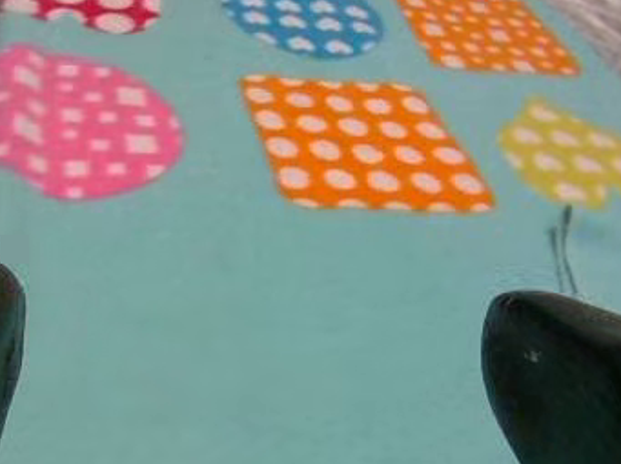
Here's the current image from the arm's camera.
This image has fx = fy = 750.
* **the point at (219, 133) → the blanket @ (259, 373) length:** 7 inches
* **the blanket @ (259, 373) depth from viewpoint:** 12 inches
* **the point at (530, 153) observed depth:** 20 inches
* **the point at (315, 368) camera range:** 13 inches
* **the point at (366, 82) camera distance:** 21 inches
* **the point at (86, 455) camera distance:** 10 inches
